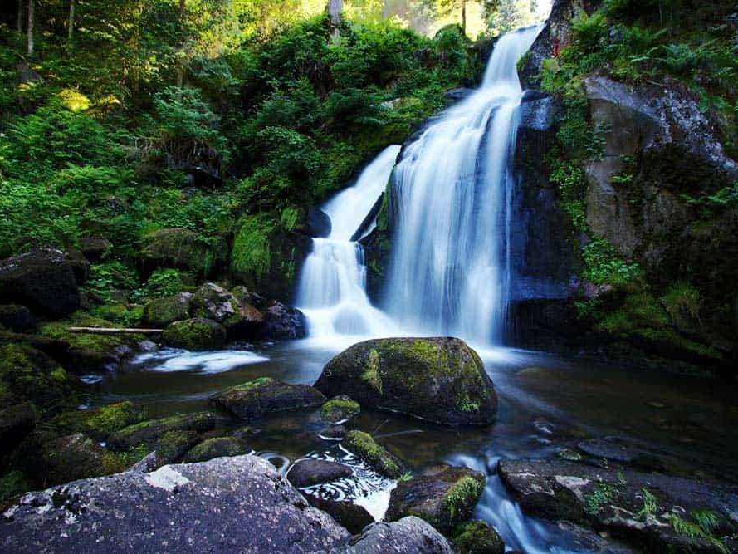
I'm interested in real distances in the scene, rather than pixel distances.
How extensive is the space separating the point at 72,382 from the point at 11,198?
7.31m

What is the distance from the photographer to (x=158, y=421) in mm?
3667

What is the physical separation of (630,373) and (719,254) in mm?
2576

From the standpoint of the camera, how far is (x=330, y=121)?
1383 cm

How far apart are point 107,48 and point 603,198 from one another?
1801cm

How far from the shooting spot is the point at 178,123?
1272 centimetres

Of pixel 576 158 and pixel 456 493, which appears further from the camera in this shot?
pixel 576 158

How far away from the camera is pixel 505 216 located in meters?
8.79

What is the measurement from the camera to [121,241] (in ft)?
32.2

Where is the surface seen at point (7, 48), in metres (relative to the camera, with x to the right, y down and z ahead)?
(-13.25, -8.36, 14.01)

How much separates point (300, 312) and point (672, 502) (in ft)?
24.2

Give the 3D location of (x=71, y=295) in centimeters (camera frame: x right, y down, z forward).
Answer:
(-517, 32, 666)

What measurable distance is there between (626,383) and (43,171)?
15222mm

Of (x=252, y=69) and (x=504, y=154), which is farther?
(x=252, y=69)

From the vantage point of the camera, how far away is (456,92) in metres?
15.0

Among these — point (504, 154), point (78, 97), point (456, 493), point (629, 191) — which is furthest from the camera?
point (78, 97)

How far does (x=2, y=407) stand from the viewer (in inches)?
116

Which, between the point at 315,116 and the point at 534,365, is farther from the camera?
the point at 315,116

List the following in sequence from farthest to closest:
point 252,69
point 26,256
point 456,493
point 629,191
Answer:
point 252,69 > point 629,191 > point 26,256 > point 456,493

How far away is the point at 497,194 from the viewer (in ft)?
29.6

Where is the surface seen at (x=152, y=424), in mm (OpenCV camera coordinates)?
(-2033, 1388, 3585)

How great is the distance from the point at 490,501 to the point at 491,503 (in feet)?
0.08

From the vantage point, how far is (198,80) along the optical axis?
16421 mm
